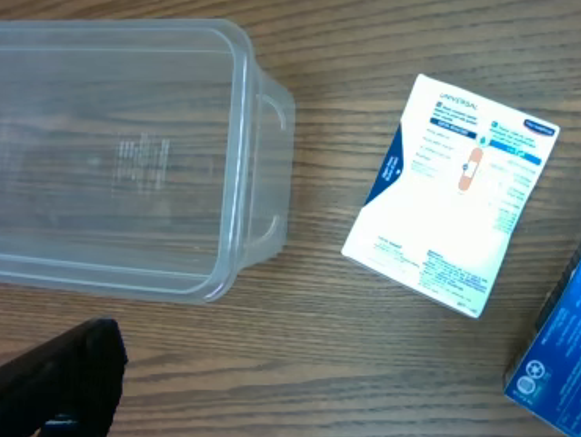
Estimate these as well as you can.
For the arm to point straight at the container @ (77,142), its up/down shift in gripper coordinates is 0.069 m down.
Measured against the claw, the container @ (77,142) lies left.
